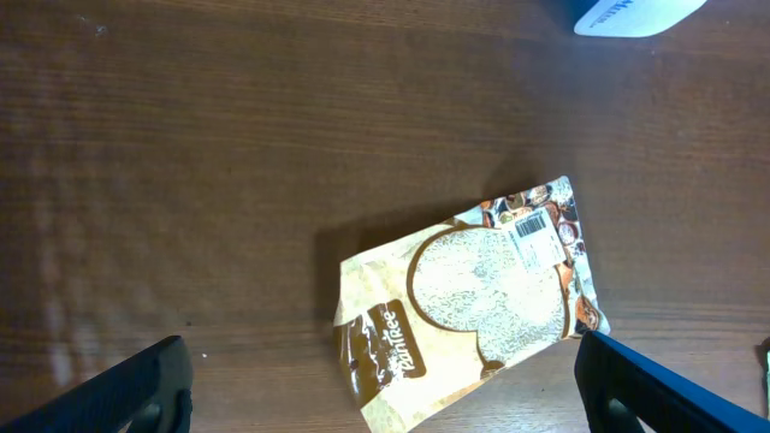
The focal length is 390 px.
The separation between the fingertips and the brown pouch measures 0.245 m.
